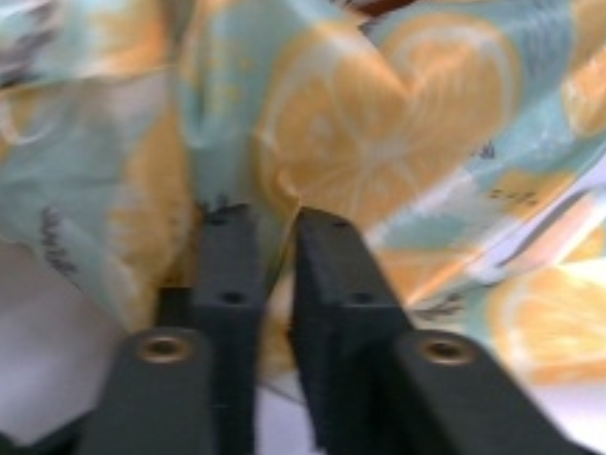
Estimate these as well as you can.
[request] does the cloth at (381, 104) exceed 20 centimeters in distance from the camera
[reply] No.
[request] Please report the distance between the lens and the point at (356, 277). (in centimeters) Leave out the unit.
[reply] 9
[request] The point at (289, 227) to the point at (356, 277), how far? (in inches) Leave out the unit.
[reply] 1
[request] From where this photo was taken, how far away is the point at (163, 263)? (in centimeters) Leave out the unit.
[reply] 10
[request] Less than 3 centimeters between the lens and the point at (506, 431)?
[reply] No.
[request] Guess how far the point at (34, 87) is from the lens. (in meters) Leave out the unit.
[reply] 0.08
